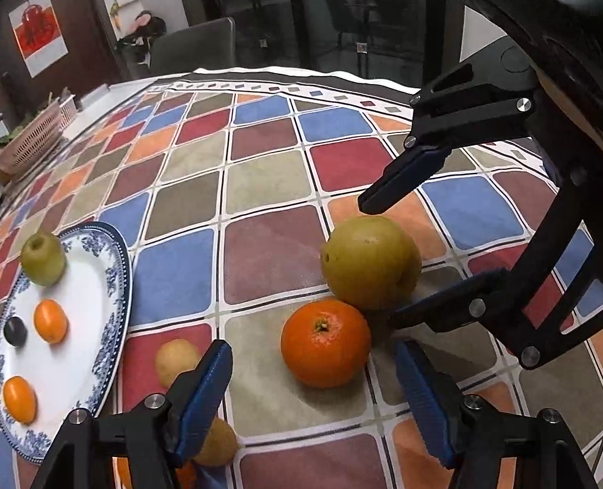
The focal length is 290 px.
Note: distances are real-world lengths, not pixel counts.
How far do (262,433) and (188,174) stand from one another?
0.231 metres

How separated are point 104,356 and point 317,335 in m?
0.135

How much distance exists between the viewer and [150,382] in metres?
0.137

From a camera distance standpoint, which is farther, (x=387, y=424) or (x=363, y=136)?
(x=363, y=136)

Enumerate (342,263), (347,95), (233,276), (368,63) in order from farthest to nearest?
(368,63) → (347,95) → (233,276) → (342,263)

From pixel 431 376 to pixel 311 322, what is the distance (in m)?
0.053

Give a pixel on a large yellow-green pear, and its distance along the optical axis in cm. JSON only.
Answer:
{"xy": [366, 260], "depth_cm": 12.2}

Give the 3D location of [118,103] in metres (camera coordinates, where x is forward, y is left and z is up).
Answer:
(0.553, 0.455, 0.363)

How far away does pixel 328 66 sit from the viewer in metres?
1.238

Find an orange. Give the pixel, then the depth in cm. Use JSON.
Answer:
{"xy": [325, 342], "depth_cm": 11.1}

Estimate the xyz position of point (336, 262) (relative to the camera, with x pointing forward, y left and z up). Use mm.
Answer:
(128, -15, -8)

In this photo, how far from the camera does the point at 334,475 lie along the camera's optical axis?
99mm

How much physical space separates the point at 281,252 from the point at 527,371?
165mm

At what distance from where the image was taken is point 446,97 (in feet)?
0.380

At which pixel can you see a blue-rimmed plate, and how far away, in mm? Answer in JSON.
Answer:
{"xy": [116, 280], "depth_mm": 173}

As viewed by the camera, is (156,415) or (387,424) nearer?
(156,415)

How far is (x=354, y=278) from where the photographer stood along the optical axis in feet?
0.405

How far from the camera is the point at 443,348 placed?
0.424 ft

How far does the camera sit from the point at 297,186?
8.72 inches

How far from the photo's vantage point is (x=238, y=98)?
1.205 ft
